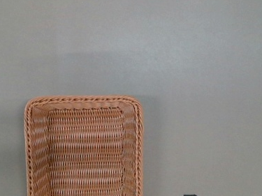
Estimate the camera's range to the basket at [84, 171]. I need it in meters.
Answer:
0.624 m.
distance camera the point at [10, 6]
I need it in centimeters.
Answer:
58.2 cm.
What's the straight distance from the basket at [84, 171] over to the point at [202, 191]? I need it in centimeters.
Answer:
28.7 cm.
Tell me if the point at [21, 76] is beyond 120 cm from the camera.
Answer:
Nope.
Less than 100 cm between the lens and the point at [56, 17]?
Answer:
Yep.
